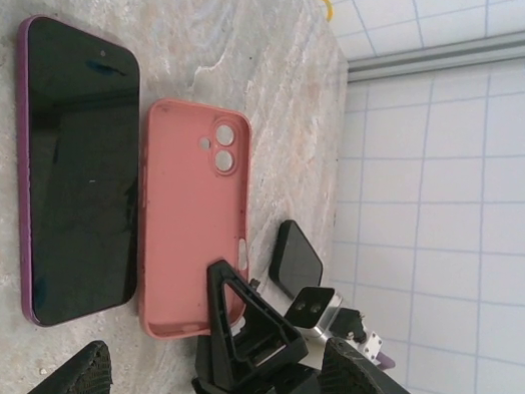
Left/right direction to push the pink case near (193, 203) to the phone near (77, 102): left.
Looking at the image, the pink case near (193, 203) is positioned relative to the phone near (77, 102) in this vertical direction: down.
